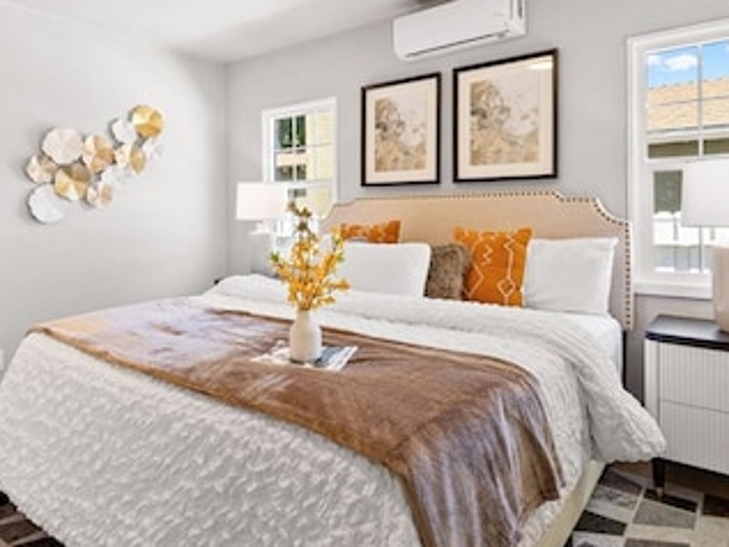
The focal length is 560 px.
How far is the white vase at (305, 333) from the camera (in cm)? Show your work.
Endpoints: (303, 309), (306, 364)
True size ~ 17.3 cm
Apparent size = sqrt((306 - 303)**2 + (364 - 309)**2) = 55 px
Depth = focal length * true size / apparent size = 560 * 17.3 / 55 = 176.1 cm
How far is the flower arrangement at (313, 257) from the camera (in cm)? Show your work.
Endpoints: (307, 206), (307, 312)
True size ~ 33.4 cm
Apparent size = 312 - 206 = 106 px
Depth = focal length * true size / apparent size = 560 * 33.4 / 106 = 176.5 cm
